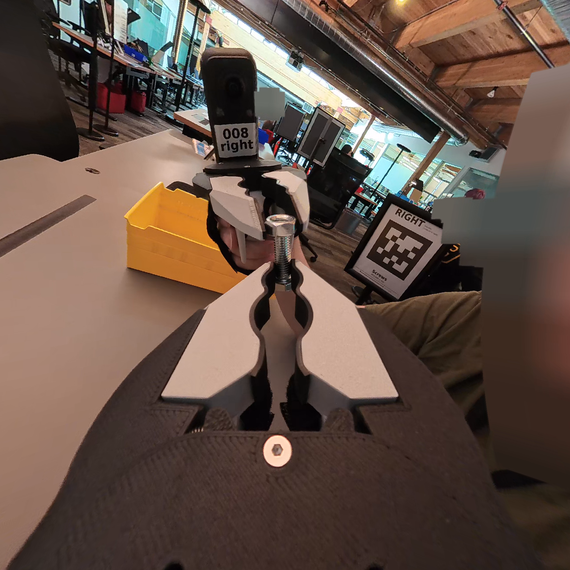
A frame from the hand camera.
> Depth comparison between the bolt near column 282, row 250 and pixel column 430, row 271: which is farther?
pixel column 430, row 271
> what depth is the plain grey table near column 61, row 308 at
roughly 32.0 cm
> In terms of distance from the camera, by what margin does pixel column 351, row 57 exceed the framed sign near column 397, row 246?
roughly 407.4 cm
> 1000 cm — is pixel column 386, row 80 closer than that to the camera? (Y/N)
Y
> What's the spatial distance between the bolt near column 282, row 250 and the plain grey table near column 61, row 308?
roughly 35.4 cm
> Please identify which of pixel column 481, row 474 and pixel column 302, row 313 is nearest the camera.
pixel column 481, row 474
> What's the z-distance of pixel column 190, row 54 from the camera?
roughly 463.6 cm
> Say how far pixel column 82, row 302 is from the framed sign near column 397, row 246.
roughly 82.6 cm
